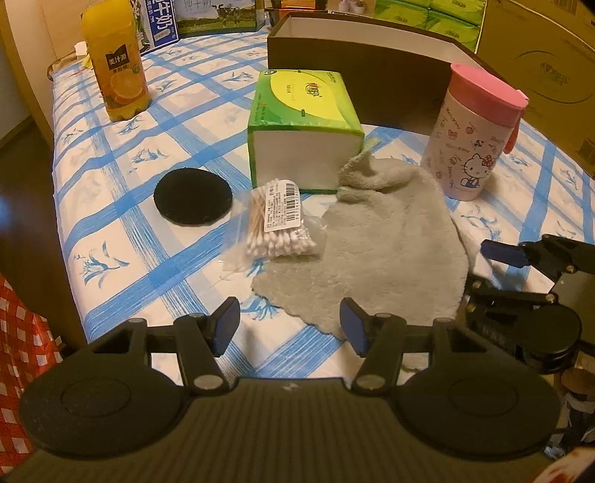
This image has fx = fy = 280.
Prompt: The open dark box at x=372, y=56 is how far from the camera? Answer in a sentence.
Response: I'd estimate 0.266 meters.

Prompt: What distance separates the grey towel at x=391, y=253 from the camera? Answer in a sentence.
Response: Its depth is about 0.214 meters.

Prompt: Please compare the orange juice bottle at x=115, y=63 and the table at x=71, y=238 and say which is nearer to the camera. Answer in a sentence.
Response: The table is in front.

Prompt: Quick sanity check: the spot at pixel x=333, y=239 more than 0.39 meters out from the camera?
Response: No.

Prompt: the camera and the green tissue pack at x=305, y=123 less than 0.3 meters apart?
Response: Yes.

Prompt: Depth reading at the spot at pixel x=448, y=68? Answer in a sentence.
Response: It's 0.253 meters away.

